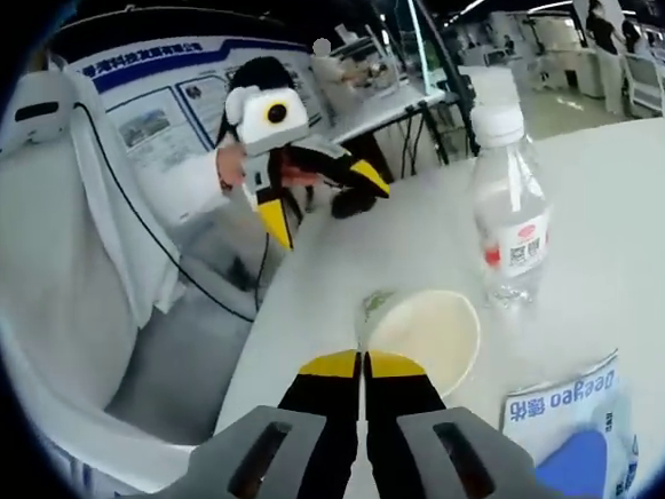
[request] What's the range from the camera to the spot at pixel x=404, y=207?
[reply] Approximately 15.6 inches.
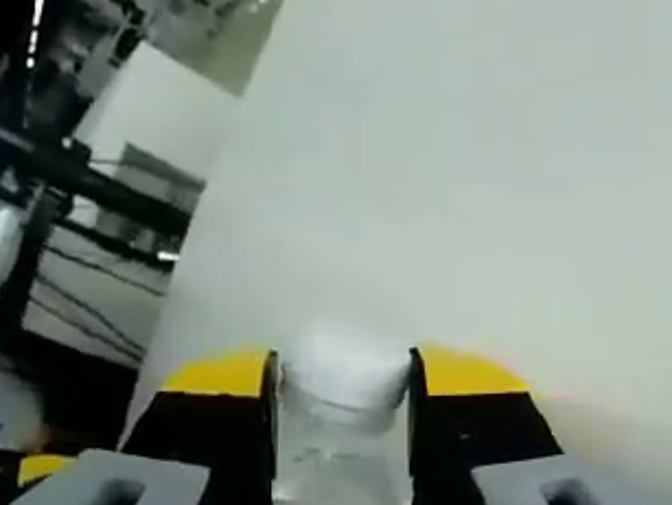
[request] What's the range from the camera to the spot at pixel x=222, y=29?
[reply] Approximately 141.5 inches.
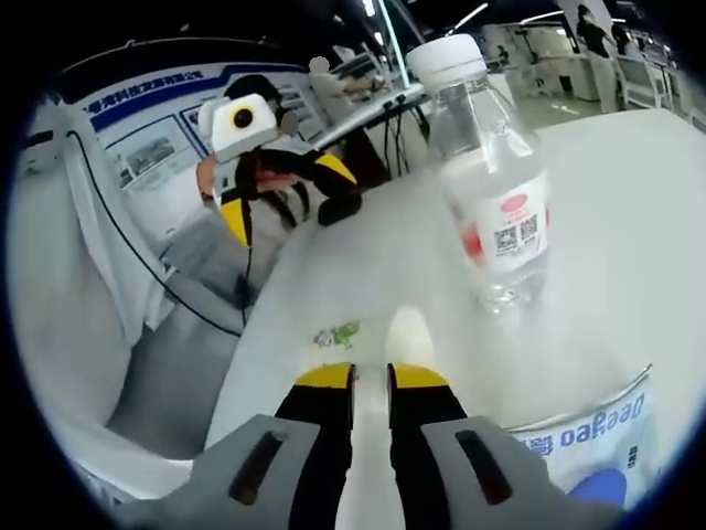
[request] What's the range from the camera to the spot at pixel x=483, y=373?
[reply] Approximately 5.1 inches.
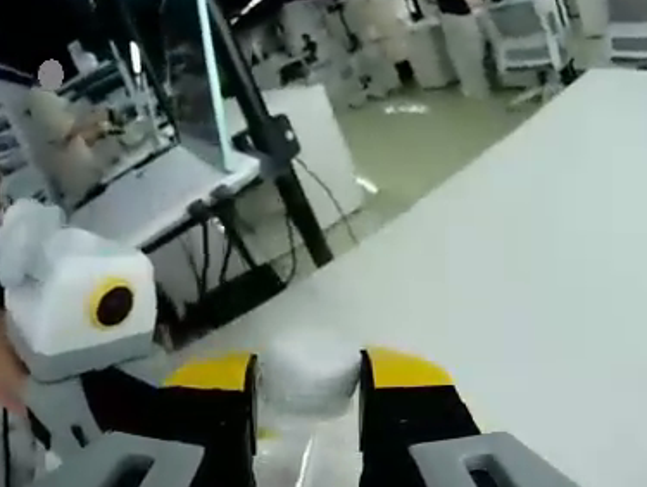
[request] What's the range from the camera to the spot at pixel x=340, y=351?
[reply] Approximately 4.5 inches.
